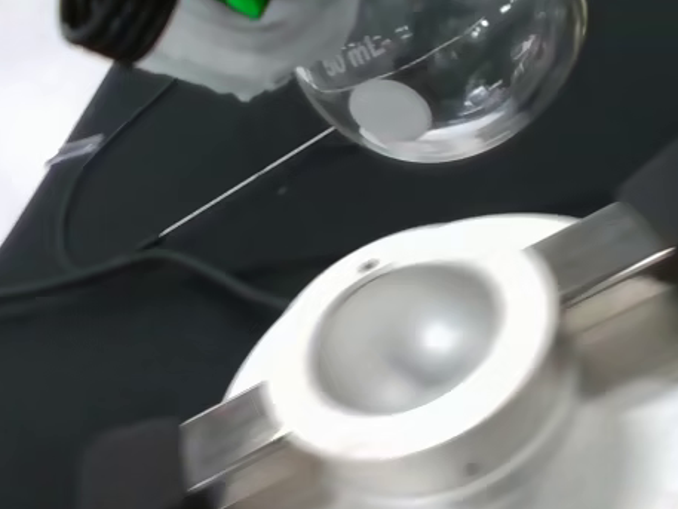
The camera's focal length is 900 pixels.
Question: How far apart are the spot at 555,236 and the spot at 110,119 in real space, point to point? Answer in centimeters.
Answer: That's roughly 53.6 cm.

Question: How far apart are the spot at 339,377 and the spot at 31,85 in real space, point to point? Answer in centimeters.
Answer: That's roughly 288.5 cm.

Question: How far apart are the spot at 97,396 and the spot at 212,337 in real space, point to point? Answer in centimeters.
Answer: That's roughly 6.7 cm.

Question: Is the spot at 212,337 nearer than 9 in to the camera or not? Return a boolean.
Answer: false

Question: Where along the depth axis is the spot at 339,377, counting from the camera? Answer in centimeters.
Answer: Roughly 23.3 cm from the viewpoint.

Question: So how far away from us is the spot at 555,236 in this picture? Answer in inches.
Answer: Its depth is about 9.2 in.

